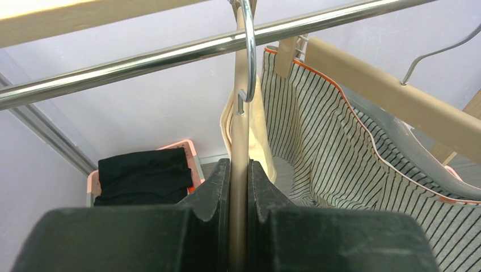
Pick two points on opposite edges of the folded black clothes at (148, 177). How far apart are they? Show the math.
Actual size ≈ 23.9 cm
Opposite edges: (100, 181), (190, 175)
Size in pixels = √((190 - 100)² + (181 - 175)²) = 90 px
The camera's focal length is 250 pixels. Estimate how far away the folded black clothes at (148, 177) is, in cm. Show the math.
Distance = focal length × actual size / size in pixels = 250 × 23.9 / 90 = 66.4 cm
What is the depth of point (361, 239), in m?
0.03
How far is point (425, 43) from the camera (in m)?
0.57
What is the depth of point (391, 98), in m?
0.21
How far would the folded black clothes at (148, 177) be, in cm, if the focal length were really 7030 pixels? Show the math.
Distance = focal length × actual size / size in pixels = 7030 × 23.9 / 90 = 1866.9 cm
